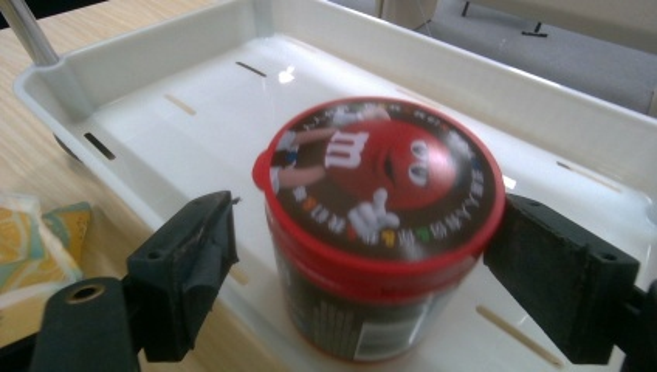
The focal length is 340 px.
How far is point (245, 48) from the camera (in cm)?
28.7
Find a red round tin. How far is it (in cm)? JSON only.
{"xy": [386, 233], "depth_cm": 8.1}
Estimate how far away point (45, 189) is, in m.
0.227
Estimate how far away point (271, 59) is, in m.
0.280
